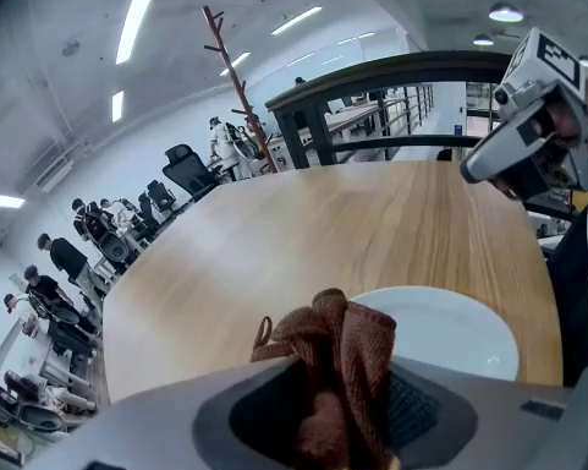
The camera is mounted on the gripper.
Operator: Can you tell how far the cloth at (334,339) is from the camera?
Options: 8.6 centimetres | 15.4 centimetres
Robot: 8.6 centimetres
Operator: From the camera, how far is the plate at (455,337)?
Options: 10.2 centimetres | 17.4 centimetres | 6.0 centimetres
Robot: 10.2 centimetres
Operator: How far back from the lens is pixel (212,273)?
Options: 34.5 centimetres | 20.8 centimetres | 12.6 centimetres
Robot: 34.5 centimetres
Operator: Of pixel (262,109) and pixel (416,209), which has the smaller depth?
Options: pixel (262,109) | pixel (416,209)
Robot: pixel (416,209)
Operator: Kindly provide the distance between the plate at (455,337) and the cloth at (334,339).
Options: 3.1 centimetres | 1.6 centimetres | 11.8 centimetres | 6.1 centimetres
Robot: 11.8 centimetres
